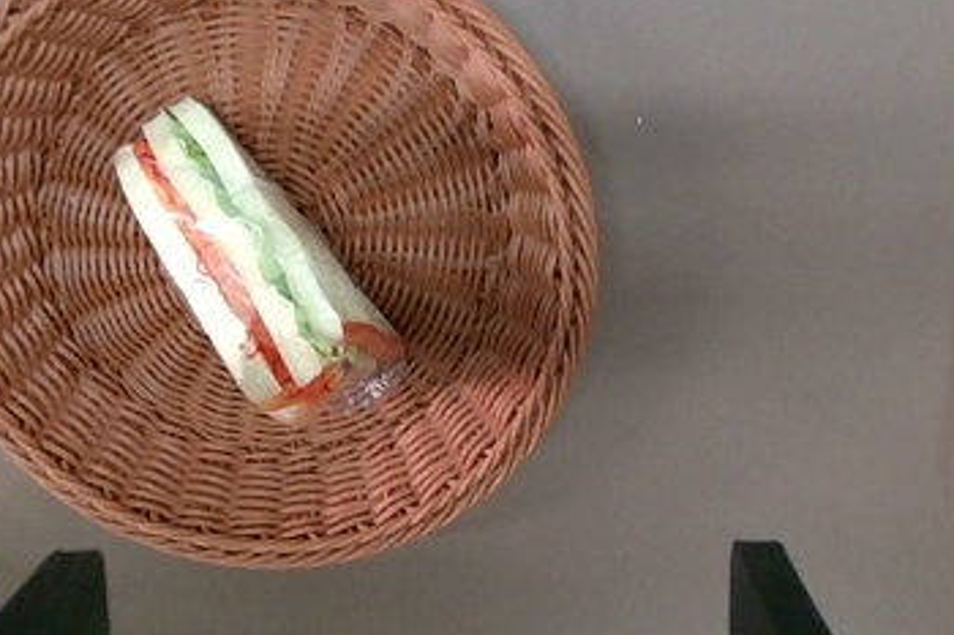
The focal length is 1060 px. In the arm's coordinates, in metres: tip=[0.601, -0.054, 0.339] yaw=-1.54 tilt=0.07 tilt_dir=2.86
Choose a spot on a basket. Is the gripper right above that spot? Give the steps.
Basket: pixel (369, 83)
Where the gripper would land: (474, 125)
Offset right in the image ≈ -0.047 m
Offset up in the image ≈ 0.018 m
Image right, in the arm's axes = (cos(yaw), sin(yaw)) = (cos(-1.54), sin(-1.54)) = (0.031, -1.000)
Image up, in the arm's axes = (-sin(yaw), cos(yaw)) = (1.000, 0.031)
Move = offset right × image right + offset up × image up = -0.047 × (0.031, -1.000) + 0.018 × (1.000, 0.031) = (0.017, 0.048) m
New position = tip + move = (0.601, -0.054) + (0.017, 0.048) = (0.618, -0.006) m
Distance to move = √(0.017² + 0.048²) = 0.051 m
Lined up (within 0.02 m)? 0.051 ≥ 0.02, so no
